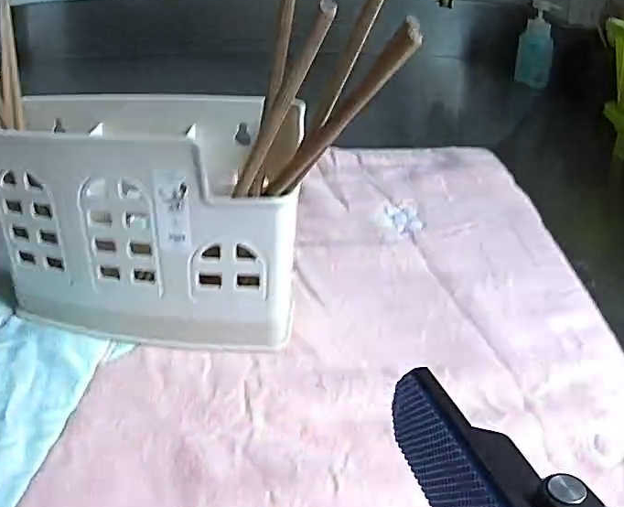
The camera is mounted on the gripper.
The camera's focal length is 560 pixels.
For point (212, 305) versus point (88, 444), the deeper object is point (212, 305).
For point (429, 323) versus point (412, 491), the deeper object is point (429, 323).
For point (340, 167) versus point (204, 463), the deeper object is point (340, 167).
In this image, the depth of point (80, 57) is roughly 102.2 centimetres.
In the real scene, point (340, 167) and point (429, 323) are separated by 24.5 centimetres, point to point.
